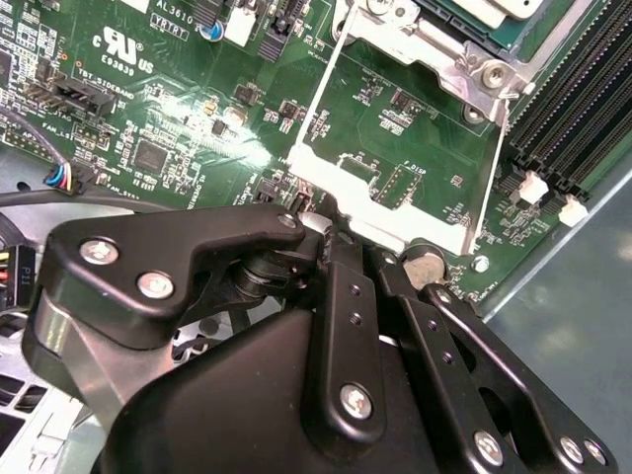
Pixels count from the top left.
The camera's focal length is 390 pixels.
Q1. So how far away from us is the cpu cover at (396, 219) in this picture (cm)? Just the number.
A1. 11.1

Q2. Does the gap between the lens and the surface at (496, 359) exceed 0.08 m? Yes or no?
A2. yes

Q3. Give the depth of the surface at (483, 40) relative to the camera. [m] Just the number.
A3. 0.128

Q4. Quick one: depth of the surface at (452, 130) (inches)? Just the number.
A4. 5.8

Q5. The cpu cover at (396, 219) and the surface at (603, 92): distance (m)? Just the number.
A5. 0.099

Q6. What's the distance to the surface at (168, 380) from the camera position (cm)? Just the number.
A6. 6.1

